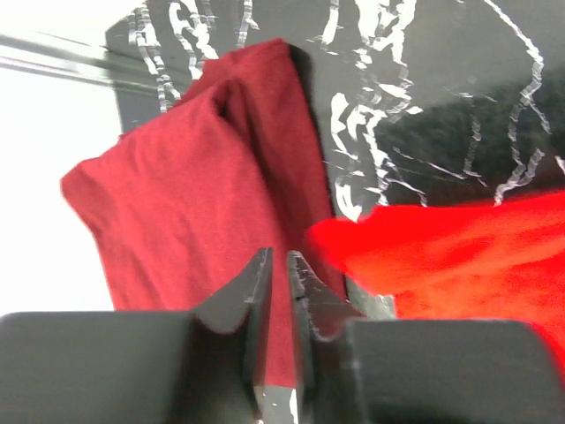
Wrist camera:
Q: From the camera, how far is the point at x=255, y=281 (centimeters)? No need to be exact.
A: 11 cm
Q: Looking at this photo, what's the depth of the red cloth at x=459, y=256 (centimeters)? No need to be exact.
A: 17 cm
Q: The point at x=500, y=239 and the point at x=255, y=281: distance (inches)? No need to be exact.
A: 5 in
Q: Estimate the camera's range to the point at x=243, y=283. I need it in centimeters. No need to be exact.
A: 10 cm
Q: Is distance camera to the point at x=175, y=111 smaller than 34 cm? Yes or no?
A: yes
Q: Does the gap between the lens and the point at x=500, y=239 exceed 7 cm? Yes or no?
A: yes
